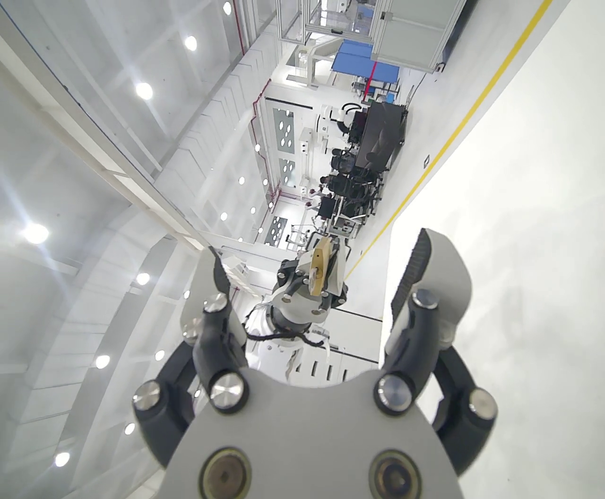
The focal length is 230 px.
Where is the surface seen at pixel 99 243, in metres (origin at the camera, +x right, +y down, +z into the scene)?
(-2.714, 0.042, 2.889)

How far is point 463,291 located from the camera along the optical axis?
8.1cm

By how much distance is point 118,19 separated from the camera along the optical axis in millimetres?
2436

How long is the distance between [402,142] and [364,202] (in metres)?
1.287

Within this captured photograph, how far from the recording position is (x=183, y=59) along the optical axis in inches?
139.74

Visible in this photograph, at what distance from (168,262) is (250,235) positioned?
8.462ft

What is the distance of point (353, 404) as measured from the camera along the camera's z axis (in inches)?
2.25

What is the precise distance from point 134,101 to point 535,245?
418.8 centimetres

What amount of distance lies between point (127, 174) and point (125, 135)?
73.5 centimetres

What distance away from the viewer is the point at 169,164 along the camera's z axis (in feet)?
11.642

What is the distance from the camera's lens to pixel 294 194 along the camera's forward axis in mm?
6449

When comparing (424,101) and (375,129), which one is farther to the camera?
(375,129)

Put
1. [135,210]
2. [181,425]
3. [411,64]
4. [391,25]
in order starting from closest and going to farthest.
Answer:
[181,425] < [391,25] < [411,64] < [135,210]

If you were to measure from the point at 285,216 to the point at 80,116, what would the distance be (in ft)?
15.185

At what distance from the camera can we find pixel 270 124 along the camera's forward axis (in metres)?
6.244

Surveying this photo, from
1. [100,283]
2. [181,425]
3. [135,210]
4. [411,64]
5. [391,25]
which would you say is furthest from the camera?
[135,210]

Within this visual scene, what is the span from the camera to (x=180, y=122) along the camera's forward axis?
12.483ft

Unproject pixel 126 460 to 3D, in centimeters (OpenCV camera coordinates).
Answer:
(-312.1, 389.4, 352.7)

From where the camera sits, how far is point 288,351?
334 mm

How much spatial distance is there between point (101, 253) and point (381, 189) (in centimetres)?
449.5

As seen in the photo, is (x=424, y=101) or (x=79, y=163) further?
(x=424, y=101)

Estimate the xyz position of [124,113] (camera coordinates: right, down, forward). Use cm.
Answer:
(-237.2, -168.6, 284.2)
